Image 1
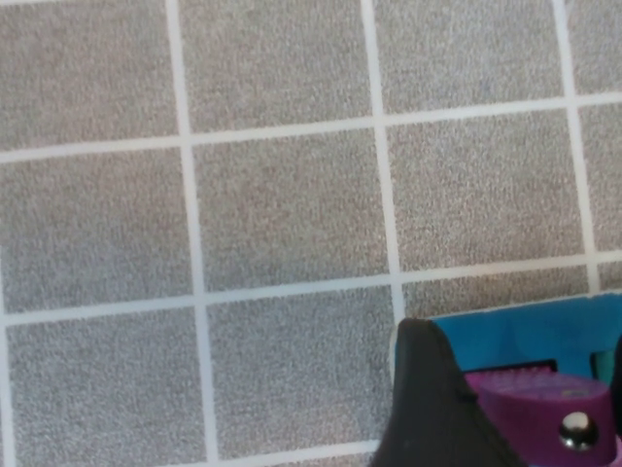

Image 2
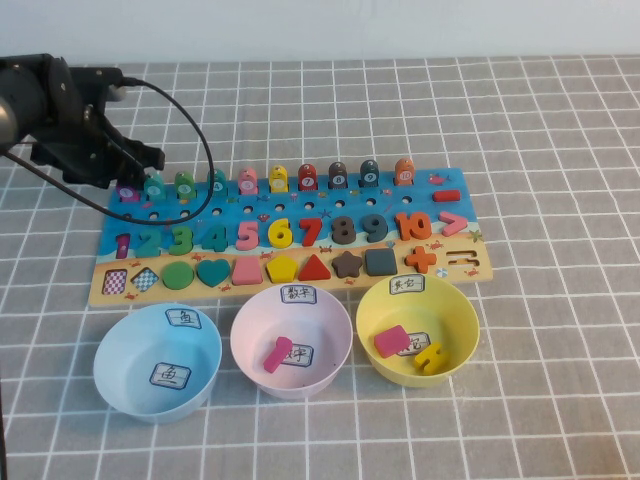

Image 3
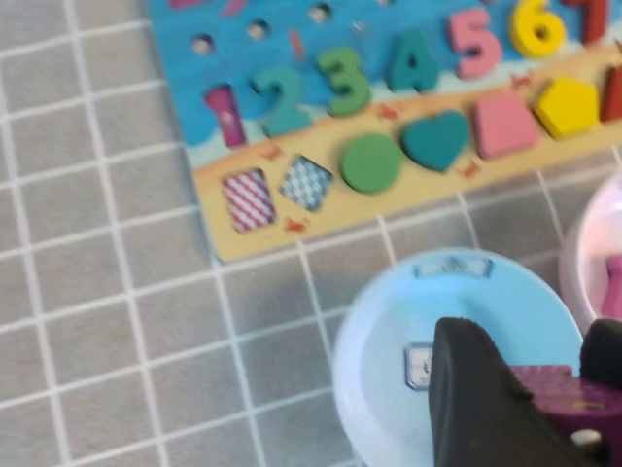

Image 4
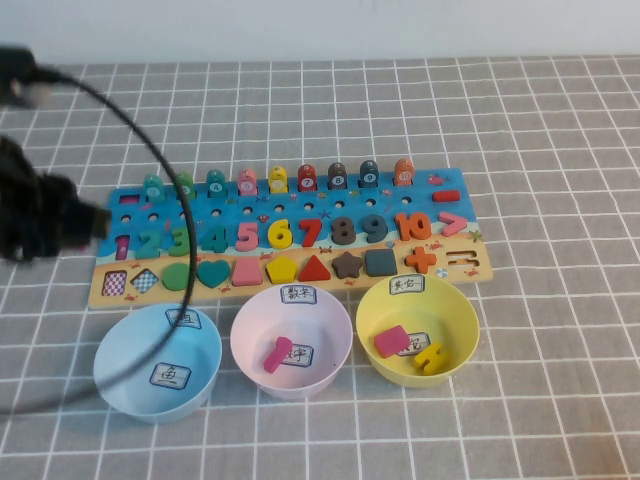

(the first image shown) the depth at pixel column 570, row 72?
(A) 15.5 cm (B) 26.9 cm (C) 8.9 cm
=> A
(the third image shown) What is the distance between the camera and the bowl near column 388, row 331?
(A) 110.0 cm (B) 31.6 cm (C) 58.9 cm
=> B
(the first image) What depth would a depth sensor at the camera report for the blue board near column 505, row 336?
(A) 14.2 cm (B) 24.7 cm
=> A
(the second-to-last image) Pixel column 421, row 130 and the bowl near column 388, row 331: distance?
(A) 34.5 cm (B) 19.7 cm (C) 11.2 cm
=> C
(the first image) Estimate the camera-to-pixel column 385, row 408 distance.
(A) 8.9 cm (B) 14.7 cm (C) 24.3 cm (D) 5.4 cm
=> B
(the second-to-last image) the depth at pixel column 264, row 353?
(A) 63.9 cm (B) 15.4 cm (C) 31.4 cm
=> C
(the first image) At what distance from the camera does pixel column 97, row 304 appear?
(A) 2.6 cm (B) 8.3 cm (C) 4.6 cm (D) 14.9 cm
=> D
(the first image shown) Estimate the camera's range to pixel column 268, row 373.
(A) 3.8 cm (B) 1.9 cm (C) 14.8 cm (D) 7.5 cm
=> C
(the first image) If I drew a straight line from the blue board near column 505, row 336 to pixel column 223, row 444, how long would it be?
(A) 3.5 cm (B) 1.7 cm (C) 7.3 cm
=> C
